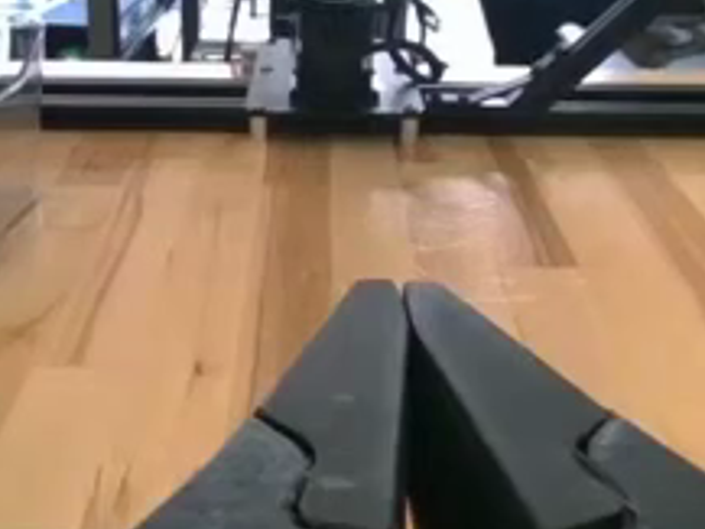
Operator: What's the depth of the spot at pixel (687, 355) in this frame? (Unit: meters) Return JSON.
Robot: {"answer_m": 0.499}
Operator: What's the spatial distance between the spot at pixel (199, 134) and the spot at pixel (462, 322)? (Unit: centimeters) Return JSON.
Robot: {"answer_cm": 67.8}
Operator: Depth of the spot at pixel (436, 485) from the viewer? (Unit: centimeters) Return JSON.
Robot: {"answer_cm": 8.9}
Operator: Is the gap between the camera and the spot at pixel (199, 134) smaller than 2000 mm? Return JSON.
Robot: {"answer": true}
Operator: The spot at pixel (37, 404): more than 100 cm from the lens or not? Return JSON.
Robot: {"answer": false}
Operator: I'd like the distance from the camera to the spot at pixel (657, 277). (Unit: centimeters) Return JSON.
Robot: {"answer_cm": 56.7}
